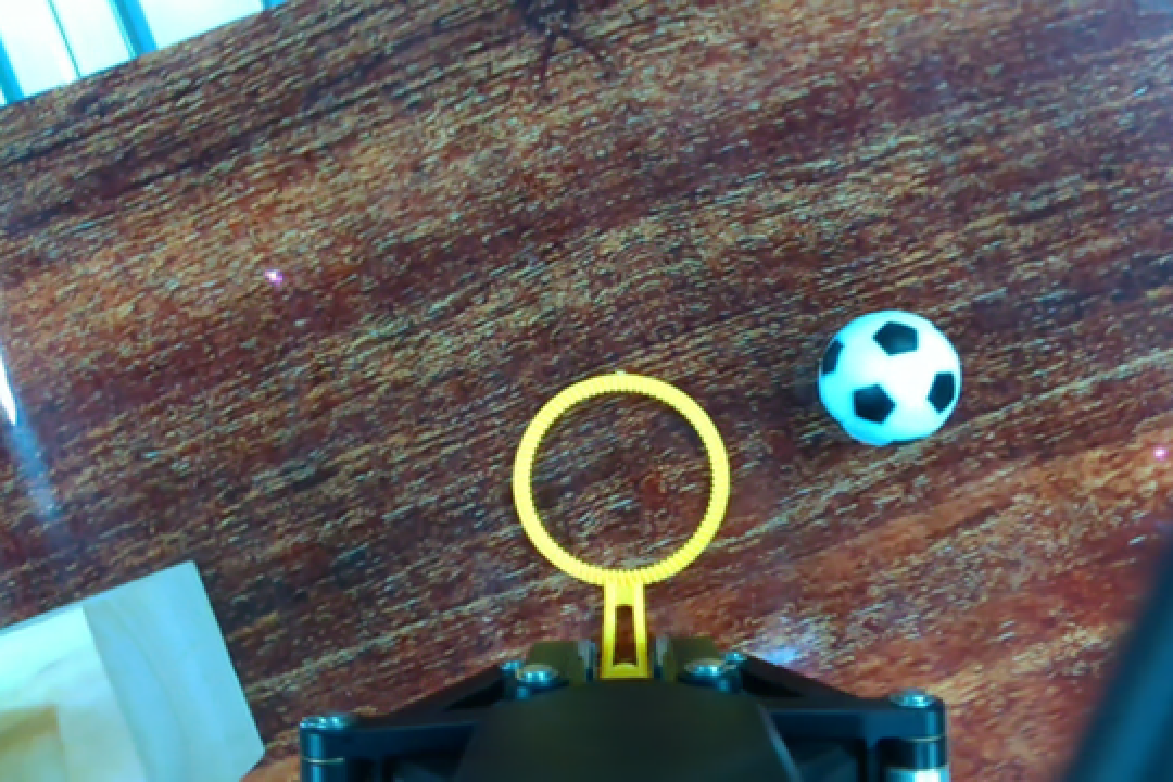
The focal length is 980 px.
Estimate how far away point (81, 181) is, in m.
0.26
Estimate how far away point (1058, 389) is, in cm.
26.7
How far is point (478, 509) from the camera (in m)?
0.27
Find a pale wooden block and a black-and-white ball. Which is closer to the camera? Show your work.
Pale wooden block: at (92, 696), depth ~ 21.0 cm
Black-and-white ball: at (889, 370), depth ~ 23.4 cm
Comparison: 21.0 < 23.4
Closer: pale wooden block
